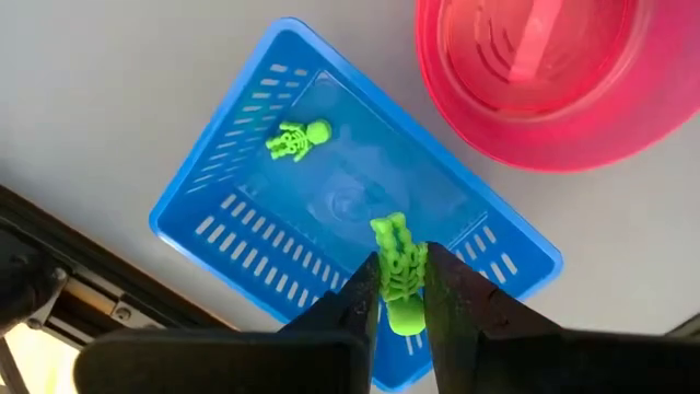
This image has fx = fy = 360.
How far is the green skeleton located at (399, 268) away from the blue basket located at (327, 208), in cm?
12.3 cm
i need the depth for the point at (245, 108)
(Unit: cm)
14.5 cm
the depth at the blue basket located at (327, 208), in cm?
21.2 cm
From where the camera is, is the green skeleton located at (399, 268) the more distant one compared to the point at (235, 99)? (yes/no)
no
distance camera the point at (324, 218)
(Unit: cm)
21.5 cm
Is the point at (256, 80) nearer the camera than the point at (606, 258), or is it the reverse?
the point at (256, 80)
